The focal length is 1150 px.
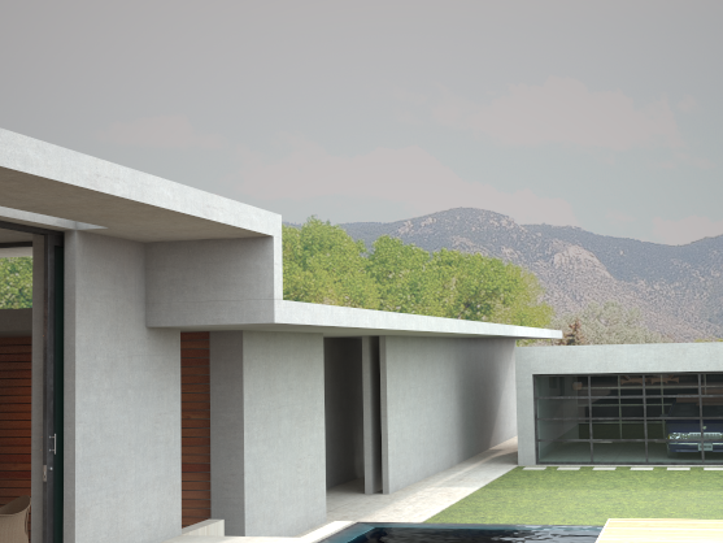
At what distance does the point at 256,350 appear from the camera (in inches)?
614

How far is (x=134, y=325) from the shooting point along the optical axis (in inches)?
485

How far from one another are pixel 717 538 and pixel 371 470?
11869 millimetres

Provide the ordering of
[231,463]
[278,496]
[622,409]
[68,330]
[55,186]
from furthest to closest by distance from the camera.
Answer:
[622,409], [278,496], [231,463], [68,330], [55,186]

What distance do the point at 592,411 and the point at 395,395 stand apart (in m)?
6.46

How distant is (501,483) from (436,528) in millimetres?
10234

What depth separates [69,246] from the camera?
37.0 ft

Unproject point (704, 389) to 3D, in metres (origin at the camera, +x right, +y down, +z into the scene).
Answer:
(7.83, 2.69, 26.00)

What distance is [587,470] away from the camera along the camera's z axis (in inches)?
1001

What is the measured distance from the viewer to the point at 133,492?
39.9ft

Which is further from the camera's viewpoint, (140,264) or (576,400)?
(576,400)

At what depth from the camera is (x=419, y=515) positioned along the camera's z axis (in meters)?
18.6

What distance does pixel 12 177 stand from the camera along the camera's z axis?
7988 millimetres

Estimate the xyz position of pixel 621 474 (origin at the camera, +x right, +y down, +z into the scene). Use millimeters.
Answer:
(5546, 4338, 24395)

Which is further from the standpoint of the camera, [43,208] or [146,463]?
[146,463]

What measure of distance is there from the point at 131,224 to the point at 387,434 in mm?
11750

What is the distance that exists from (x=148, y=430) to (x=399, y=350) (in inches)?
421

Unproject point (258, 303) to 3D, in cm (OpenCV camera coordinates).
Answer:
(-108, 34, 1220)

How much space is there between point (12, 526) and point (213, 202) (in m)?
6.11

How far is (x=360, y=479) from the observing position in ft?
80.2

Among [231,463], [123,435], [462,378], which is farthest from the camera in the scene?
[462,378]

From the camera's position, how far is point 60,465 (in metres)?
11.3

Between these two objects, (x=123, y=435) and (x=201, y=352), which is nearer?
(x=123, y=435)
